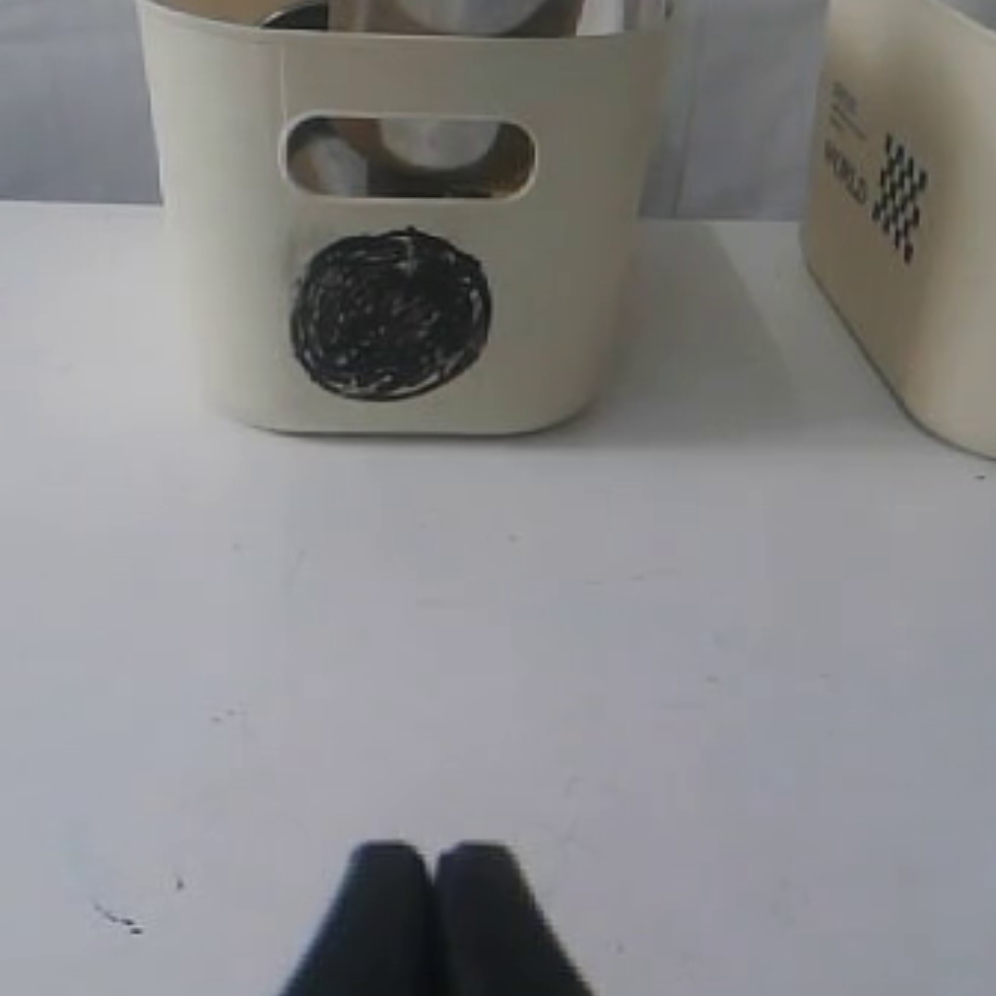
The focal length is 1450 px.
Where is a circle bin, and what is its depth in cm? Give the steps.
Position in the image: (347, 314)
Opposite edges: (161, 175), (645, 175)
Span in pixels = 645 − 161 = 484 px
Physical span ≈ 15.6 cm
Distance from the camera = focal length × physical span ÷ span in pixels = 1450 × 15.6 ÷ 484 = 46.7 cm
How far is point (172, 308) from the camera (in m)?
0.60
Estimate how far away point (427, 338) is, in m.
0.49
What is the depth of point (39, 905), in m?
0.33
